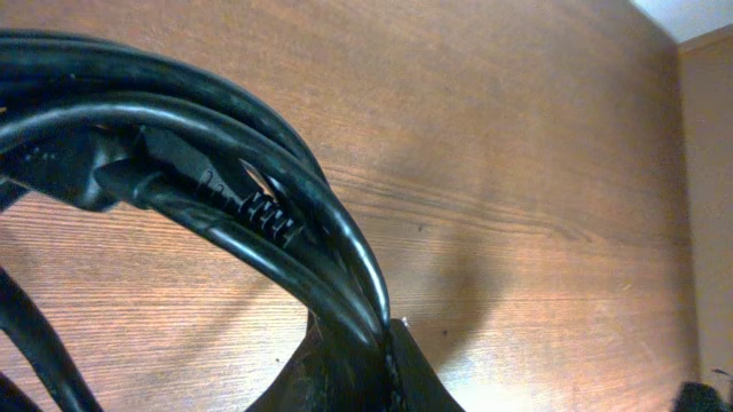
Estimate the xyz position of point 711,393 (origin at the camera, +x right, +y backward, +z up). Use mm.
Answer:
(197, -212, -107)

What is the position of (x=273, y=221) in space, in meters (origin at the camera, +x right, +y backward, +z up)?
(-0.019, -0.076, -0.003)

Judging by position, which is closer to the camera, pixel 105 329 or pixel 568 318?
pixel 105 329

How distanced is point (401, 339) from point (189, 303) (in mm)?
190

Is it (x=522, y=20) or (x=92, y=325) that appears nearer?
(x=92, y=325)

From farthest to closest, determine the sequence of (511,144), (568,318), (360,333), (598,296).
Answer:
(598,296) > (568,318) > (511,144) > (360,333)

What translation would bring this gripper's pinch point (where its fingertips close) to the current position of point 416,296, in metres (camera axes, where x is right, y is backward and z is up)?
(0.043, -0.227, -0.045)

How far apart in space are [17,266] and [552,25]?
0.59m

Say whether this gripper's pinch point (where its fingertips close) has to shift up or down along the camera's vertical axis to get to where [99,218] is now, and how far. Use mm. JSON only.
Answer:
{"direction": "up", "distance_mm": 27}

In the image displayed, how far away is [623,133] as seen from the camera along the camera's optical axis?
580 mm

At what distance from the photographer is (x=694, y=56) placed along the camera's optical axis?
2.429 ft

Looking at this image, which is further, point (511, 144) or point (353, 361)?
point (511, 144)

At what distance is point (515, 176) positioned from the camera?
417mm

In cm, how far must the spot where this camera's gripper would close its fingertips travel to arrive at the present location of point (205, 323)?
17.2

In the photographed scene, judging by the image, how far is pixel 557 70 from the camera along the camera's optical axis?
0.49 metres

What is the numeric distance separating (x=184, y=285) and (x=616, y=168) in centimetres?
59.8

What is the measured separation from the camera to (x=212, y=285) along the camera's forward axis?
23.4 cm

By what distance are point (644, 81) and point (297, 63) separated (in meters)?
0.66

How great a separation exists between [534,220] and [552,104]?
0.16 metres

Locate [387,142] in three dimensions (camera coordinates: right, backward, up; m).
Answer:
(0.018, -0.322, 0.056)

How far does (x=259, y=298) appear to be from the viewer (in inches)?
9.83

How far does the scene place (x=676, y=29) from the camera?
0.71 m

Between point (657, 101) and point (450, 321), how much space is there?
636 mm

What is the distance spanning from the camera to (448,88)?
0.37 meters

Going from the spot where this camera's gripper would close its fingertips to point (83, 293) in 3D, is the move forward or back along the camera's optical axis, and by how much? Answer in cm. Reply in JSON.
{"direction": "forward", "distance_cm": 10.3}

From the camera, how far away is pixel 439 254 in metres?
0.34

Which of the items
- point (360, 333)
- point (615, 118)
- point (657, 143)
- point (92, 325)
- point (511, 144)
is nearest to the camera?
point (360, 333)
